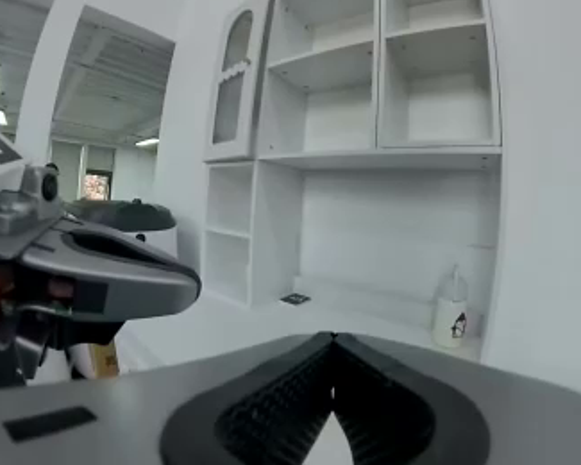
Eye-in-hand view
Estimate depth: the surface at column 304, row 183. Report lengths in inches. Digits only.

41.5

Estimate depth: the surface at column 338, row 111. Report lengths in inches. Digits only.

36.3

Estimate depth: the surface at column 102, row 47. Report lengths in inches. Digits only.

76.5

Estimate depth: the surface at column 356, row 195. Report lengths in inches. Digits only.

36.1

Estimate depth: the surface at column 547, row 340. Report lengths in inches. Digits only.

15.9

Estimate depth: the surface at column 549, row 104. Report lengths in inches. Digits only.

14.3

